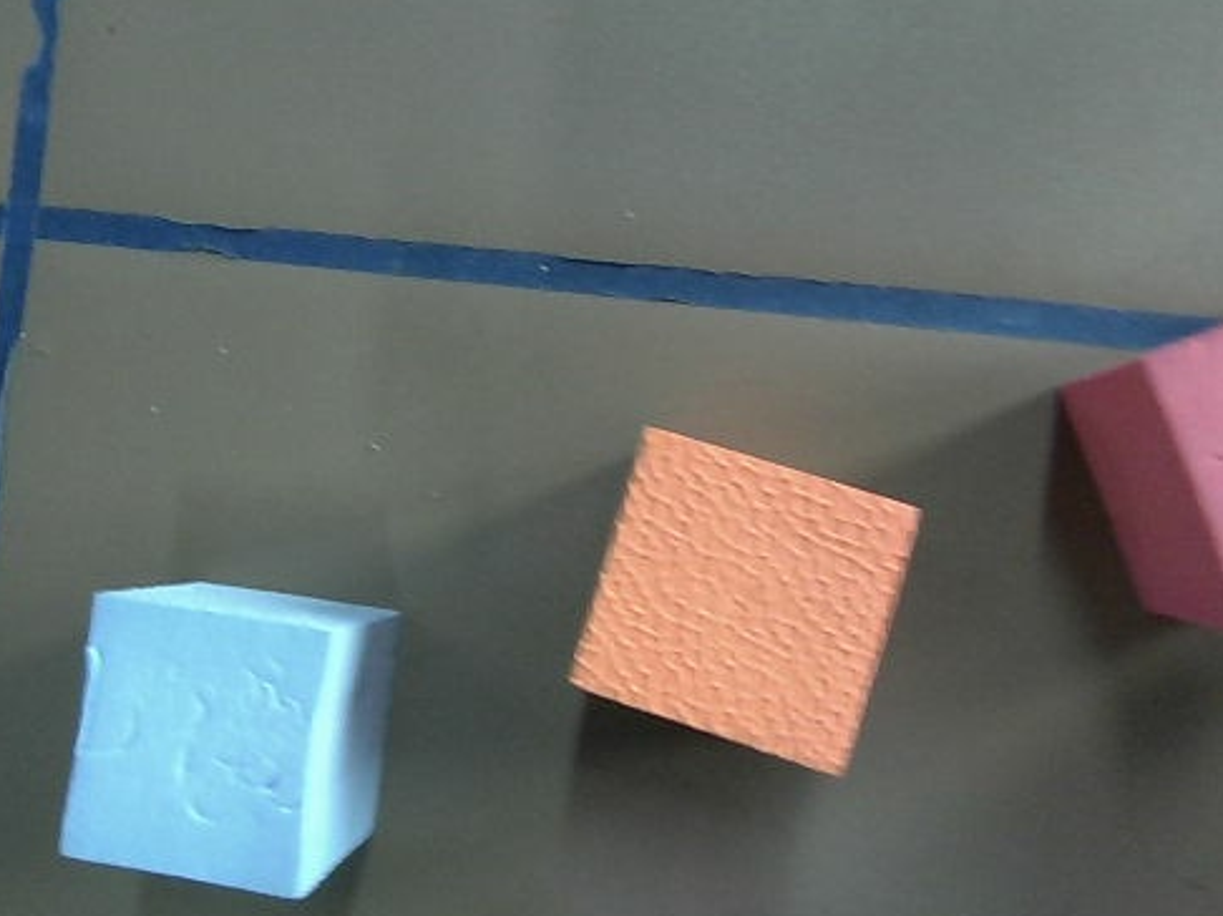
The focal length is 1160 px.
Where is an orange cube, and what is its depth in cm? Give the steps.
Position in the image: (751, 577)
Edge pixels: (608, 558), (884, 643)
Size in the image = √((884 − 608)² + (643 − 558)²) = 289 px
Actual size ≈ 6.1 cm
Depth = focal length × actual size ÷ size in the image = 1160 × 6.1 ÷ 289 = 24.5 cm
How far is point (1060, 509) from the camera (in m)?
0.299
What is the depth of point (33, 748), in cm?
33.3
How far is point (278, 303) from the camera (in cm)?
32.7
